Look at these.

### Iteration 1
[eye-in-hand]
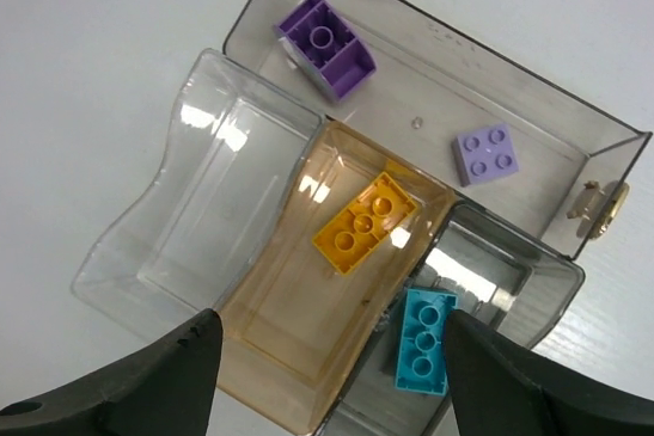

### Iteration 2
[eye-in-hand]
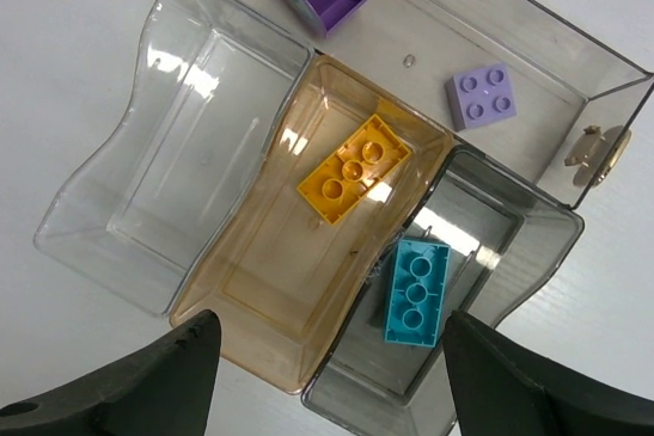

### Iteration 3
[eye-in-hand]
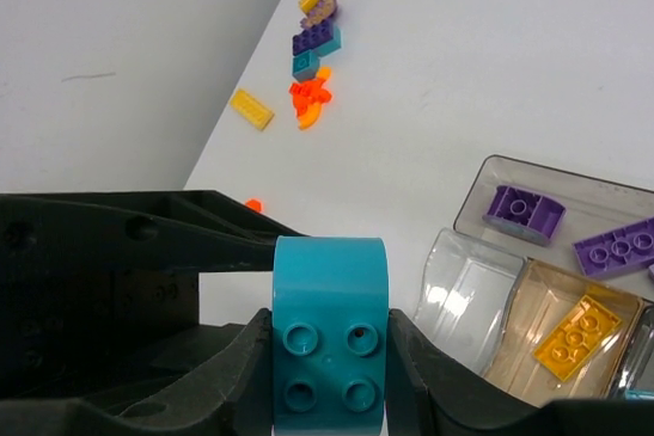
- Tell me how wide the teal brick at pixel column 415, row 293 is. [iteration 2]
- The breadth of the teal brick at pixel column 415, row 293 is about 0.034 m.
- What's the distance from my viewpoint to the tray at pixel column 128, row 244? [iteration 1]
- The camera is separated from the tray at pixel column 128, row 244 by 0.305 m.
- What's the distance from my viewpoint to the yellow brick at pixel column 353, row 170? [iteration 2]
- The image puts the yellow brick at pixel column 353, row 170 at a depth of 0.281 m.
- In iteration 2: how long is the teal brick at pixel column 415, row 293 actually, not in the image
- The overall length of the teal brick at pixel column 415, row 293 works out to 0.065 m.
